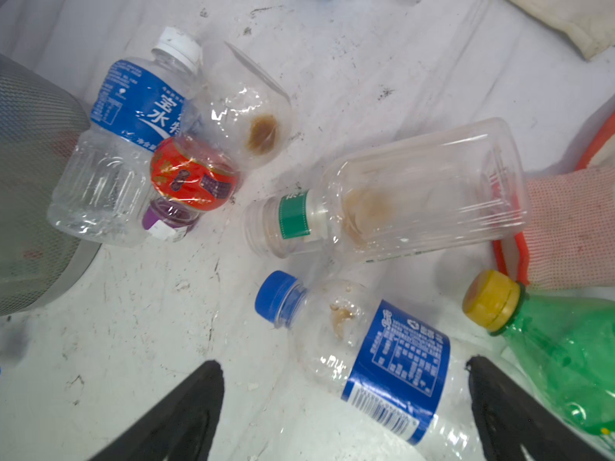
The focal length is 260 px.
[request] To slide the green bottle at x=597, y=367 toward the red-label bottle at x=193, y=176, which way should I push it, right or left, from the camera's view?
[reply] Left.
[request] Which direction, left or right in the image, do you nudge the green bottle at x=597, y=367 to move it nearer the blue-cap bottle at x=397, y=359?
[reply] Left.
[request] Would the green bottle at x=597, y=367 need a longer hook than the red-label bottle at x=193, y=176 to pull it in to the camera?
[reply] No.
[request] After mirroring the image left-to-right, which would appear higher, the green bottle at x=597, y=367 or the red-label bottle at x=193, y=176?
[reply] The red-label bottle.
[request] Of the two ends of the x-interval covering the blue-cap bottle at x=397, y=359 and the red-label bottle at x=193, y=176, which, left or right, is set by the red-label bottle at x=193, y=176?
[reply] Left.
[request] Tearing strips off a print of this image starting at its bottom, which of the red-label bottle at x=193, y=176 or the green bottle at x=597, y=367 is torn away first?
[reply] The green bottle.
